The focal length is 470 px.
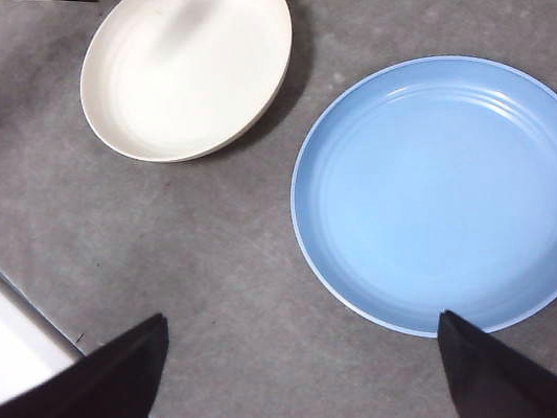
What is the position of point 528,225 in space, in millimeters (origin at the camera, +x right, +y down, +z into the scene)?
(164, 11, 303)

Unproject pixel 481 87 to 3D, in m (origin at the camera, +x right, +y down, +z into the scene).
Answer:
(0.146, -0.088, 0.335)

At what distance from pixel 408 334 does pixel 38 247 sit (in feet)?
1.06

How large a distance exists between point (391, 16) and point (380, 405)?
30.4cm

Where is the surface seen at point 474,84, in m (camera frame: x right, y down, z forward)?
(0.142, -0.090, 0.336)

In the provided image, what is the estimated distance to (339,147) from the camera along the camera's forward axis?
14.09 inches

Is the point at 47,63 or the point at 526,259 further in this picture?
the point at 47,63

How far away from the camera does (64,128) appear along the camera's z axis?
0.47 m

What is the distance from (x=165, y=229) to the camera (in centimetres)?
39.5

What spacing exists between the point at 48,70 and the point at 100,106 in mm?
111

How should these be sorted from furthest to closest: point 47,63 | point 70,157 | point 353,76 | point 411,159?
point 47,63 > point 70,157 > point 353,76 > point 411,159

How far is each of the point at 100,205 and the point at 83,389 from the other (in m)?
0.36

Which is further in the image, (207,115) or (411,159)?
(207,115)

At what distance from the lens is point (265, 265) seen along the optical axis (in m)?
0.36

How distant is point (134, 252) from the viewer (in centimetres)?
39.6

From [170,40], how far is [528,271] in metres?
0.37

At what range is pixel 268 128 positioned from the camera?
397 mm

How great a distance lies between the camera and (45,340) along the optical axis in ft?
1.29

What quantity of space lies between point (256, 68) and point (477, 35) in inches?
7.07

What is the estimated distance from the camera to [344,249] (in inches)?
13.19

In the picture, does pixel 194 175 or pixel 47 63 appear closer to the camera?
pixel 194 175

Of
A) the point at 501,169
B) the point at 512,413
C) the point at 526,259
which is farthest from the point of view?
the point at 501,169

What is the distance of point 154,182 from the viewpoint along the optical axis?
1.359 feet
